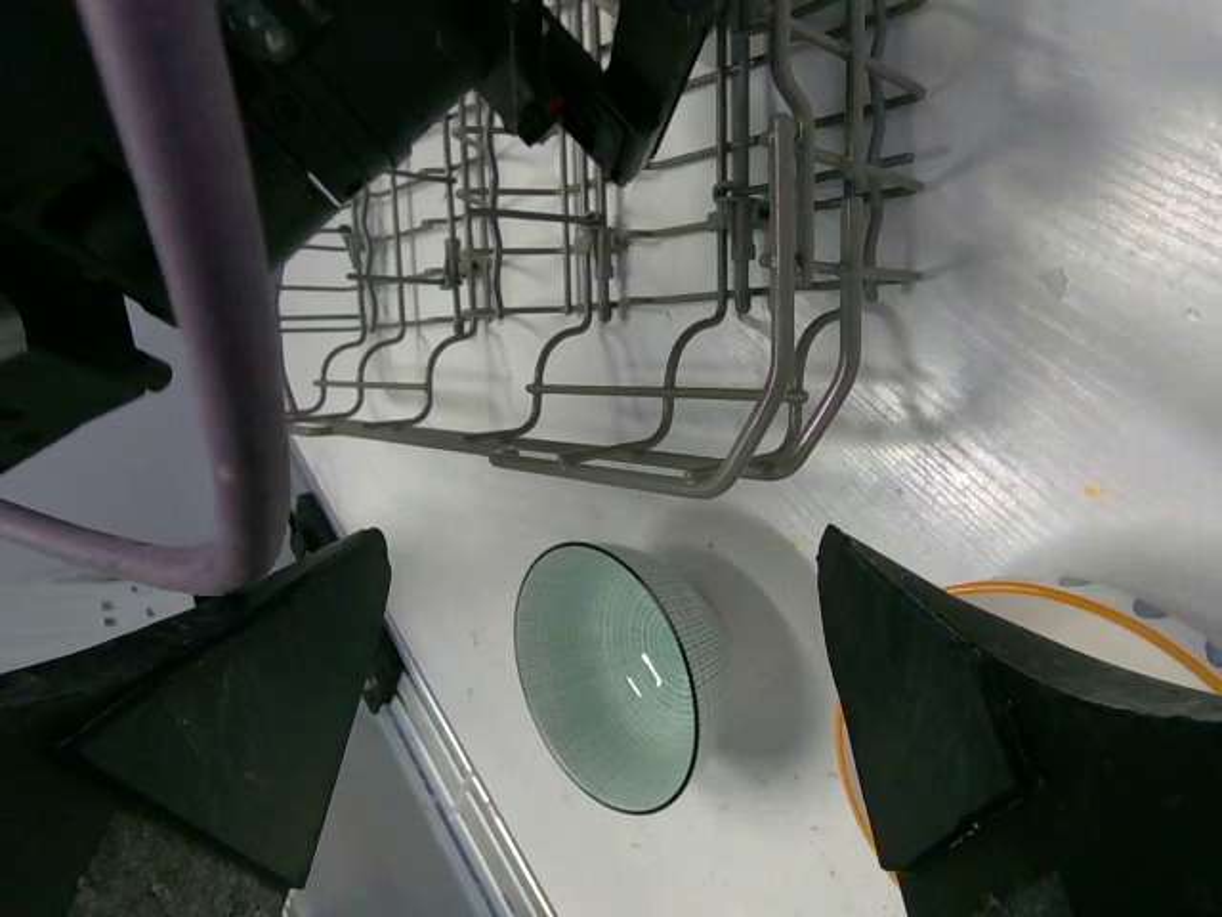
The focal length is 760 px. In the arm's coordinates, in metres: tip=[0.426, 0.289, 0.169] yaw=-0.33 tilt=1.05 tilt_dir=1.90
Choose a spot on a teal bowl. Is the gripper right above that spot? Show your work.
Teal bowl: pixel (617, 640)
Going straight down, the gripper lands at: (947, 471)
Gap right in the image: about -0.144 m
Gap up in the image: about -0.094 m
Image right, in the arm's axes = (cos(yaw), sin(yaw)) = (cos(-0.33), sin(-0.33)) = (0.946, -0.324)
Image up, in the arm's axes = (-sin(yaw), cos(yaw)) = (0.324, 0.946)
Move = gap right * image right + gap up * image up = -0.144 * (0.946, -0.324) + (-0.094) * (0.324, 0.946) = (-0.167, -0.042) m
New position = tip + move = (0.426, 0.289) + (-0.167, -0.042) = (0.259, 0.247) m
Length of the move = sqrt((-0.167)^2 + (-0.042)^2) = 0.172 m
Lined up (within 0.02 m)? 0.172 >= 0.02, so no
